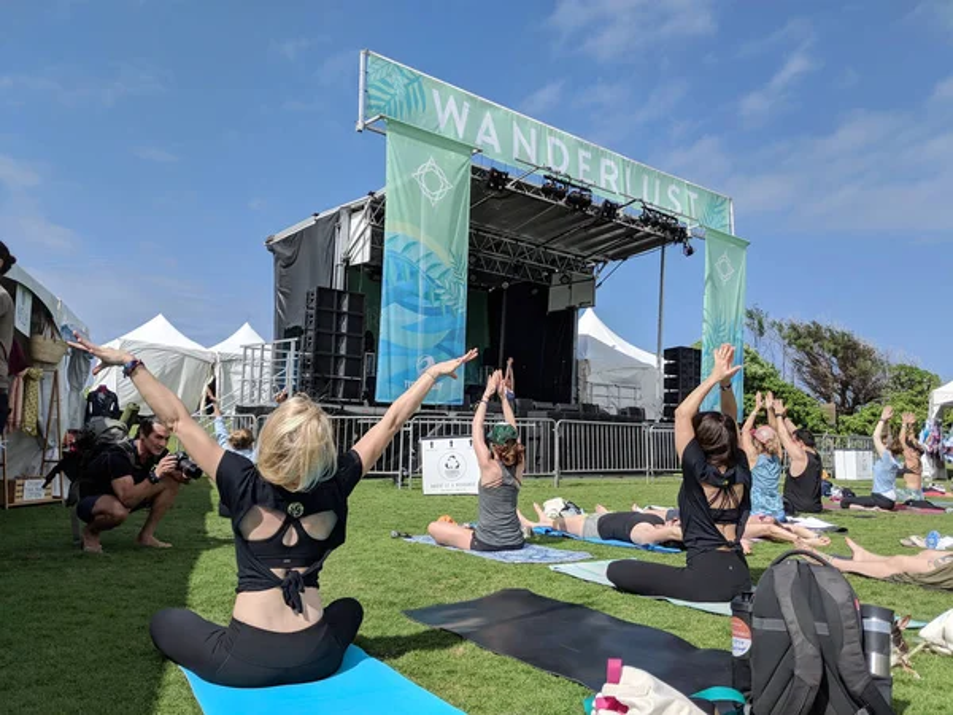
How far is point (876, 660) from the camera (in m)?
2.285
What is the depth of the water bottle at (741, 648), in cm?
252.7
